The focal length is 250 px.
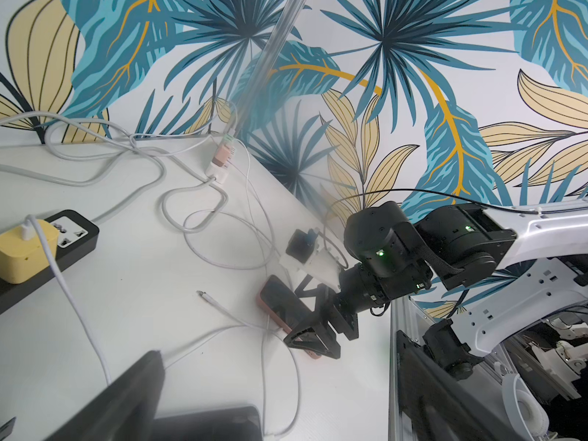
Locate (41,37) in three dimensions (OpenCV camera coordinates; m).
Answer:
(-0.336, -0.228, 0.308)

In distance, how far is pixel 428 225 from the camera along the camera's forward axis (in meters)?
0.32

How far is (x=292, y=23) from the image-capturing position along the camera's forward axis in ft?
2.29

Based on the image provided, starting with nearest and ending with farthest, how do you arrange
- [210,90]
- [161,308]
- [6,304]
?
[6,304], [161,308], [210,90]

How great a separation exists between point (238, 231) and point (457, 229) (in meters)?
0.39

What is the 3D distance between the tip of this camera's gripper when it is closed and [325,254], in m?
0.26

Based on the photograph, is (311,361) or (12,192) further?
(311,361)

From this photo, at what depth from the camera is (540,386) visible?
3.771 ft

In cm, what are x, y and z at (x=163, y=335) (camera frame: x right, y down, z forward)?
(-16.5, 13.5, 30.2)

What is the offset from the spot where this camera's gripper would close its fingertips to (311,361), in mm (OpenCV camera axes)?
(33, 173, 325)

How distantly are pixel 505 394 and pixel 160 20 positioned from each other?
113.8 centimetres

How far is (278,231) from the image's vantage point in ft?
2.03

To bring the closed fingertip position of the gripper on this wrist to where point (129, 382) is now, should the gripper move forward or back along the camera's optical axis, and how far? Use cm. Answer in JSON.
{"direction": "back", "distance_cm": 2.2}

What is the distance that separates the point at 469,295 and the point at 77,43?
1.04 meters

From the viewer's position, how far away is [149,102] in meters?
0.52

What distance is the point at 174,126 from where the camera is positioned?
62.8 centimetres

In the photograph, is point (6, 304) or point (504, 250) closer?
point (6, 304)

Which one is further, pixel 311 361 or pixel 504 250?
pixel 311 361

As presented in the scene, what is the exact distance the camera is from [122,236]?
0.35 metres

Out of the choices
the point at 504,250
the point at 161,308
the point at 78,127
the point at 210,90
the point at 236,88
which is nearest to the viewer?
the point at 504,250

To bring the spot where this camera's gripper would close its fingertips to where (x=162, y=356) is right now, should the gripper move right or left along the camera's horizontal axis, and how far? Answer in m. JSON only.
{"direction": "left", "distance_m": 0.153}

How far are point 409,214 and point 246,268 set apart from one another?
1.780 ft

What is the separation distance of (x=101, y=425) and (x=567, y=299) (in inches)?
22.19

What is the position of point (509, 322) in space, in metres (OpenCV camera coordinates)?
(0.359, 0.159, 0.432)

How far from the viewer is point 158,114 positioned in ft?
1.82

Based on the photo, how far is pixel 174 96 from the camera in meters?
0.56

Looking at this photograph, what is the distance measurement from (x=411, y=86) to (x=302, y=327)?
63.9 centimetres
